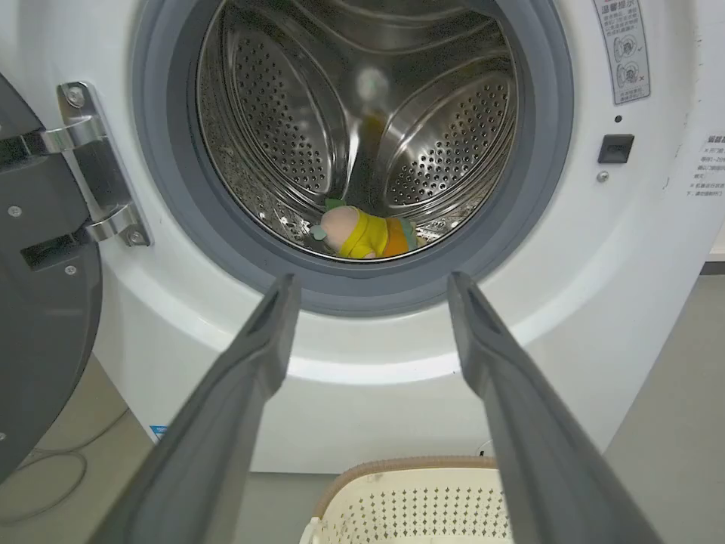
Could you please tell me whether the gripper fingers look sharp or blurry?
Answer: They look somewhat blurry.
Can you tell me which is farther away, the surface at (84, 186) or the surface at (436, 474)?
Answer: the surface at (436, 474)
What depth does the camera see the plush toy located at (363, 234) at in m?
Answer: approximately 0.518 meters
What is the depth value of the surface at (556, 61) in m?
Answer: approximately 0.241 meters
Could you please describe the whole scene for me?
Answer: A white front-loading washing machine stands with its door open to the left, and a small, colourful soft toy lies at the bottom of its metal drum. Two grey gripper fingers reach in from the lower part of the view. A cream-coloured basket with small holes and a tan rim sits on the grey floor in front of the machine.
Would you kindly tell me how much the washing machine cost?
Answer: I'm afraid I can't tell its price from the photo.
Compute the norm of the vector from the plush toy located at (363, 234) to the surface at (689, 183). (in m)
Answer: approximately 0.359 meters
